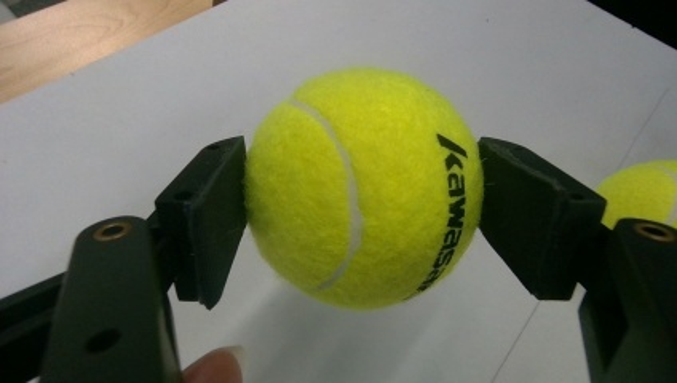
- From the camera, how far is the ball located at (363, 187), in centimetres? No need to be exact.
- 7 cm.
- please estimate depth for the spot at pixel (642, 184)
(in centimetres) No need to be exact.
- 17 cm.
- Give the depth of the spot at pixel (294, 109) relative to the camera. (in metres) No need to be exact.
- 0.07 m.
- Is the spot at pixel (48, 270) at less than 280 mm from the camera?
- Yes.
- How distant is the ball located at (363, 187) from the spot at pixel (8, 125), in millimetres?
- 240 mm.
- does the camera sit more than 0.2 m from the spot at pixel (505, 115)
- Yes.
